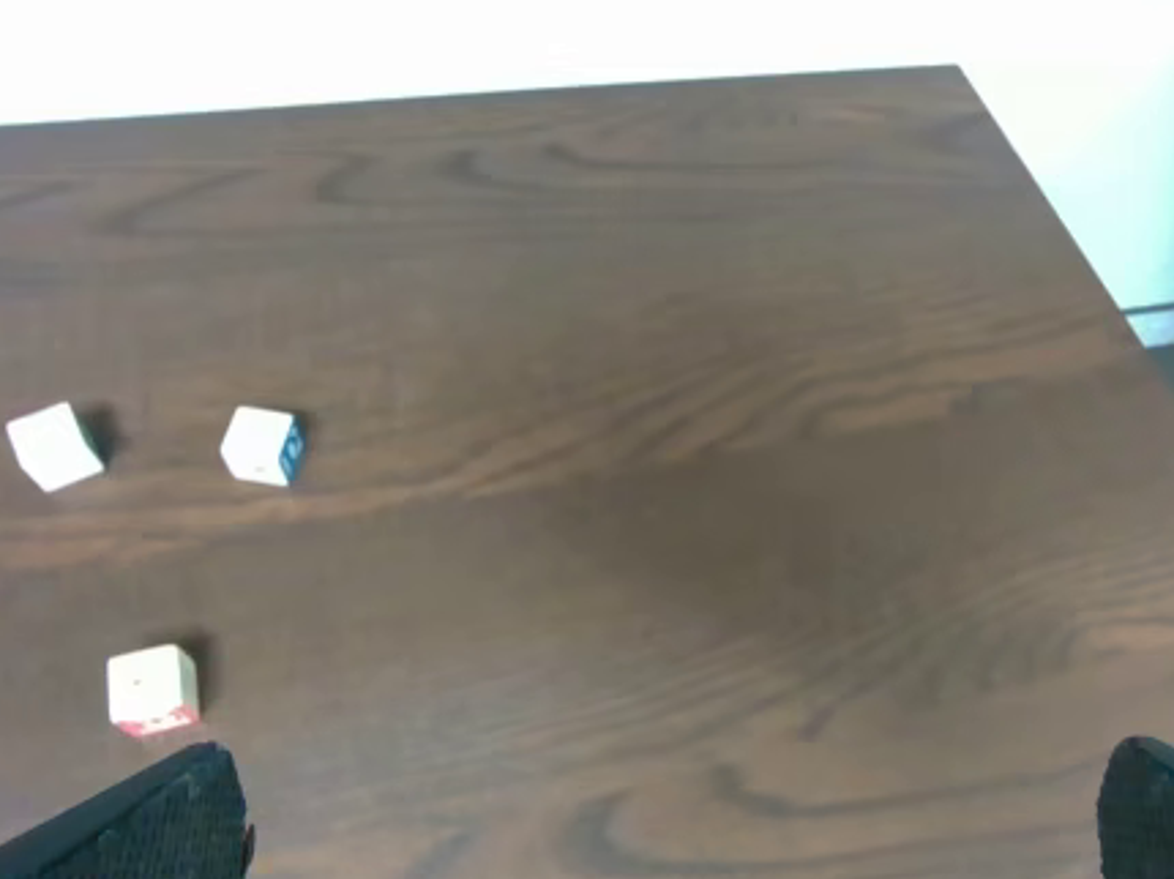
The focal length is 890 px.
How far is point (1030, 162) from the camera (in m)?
0.961
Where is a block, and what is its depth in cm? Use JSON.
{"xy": [154, 678], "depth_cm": 40.9}
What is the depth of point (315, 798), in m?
0.422
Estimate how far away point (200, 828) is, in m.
0.091
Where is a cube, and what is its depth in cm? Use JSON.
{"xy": [263, 438], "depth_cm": 47.8}
